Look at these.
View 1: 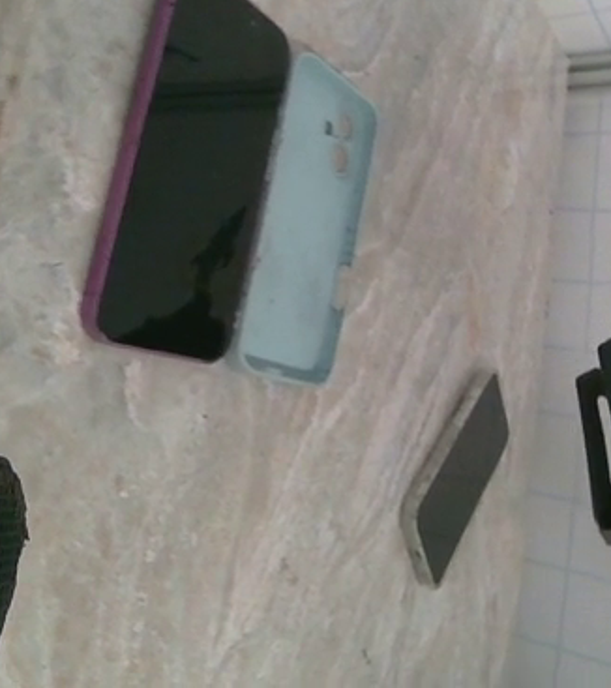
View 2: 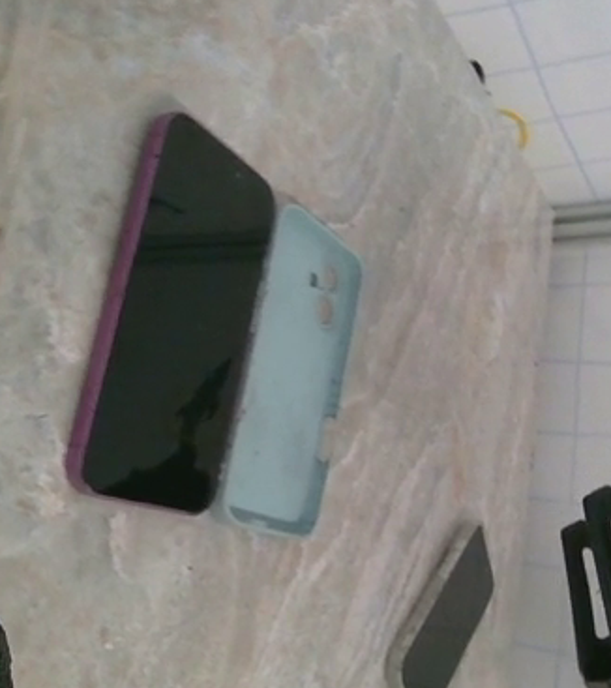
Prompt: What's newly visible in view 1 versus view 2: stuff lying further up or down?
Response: down

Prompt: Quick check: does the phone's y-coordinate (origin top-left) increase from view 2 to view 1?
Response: no

